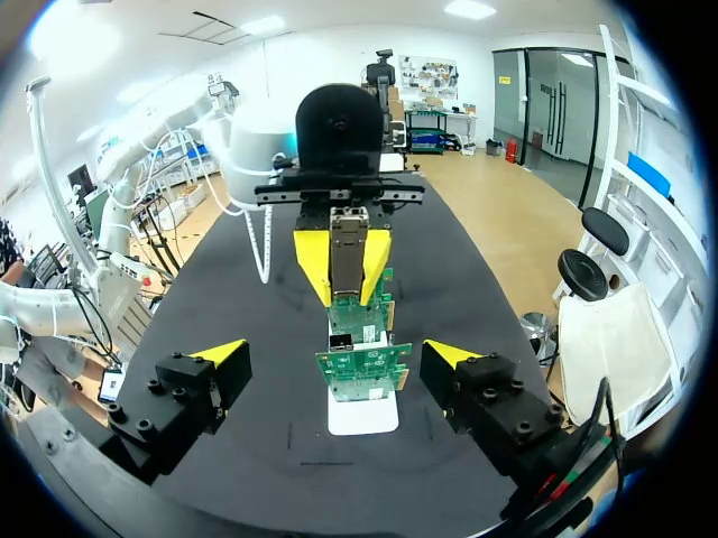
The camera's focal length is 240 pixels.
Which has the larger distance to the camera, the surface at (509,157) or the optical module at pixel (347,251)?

The surface at (509,157) is farther.

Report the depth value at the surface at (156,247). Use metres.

1.339 metres.

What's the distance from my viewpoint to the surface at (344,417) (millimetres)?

I'd estimate 228 millimetres.

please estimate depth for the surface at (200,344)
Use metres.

0.321 metres.

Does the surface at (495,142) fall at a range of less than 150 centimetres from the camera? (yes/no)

No

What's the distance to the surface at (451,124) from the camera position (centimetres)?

Roughly 346.3 centimetres from the viewpoint.

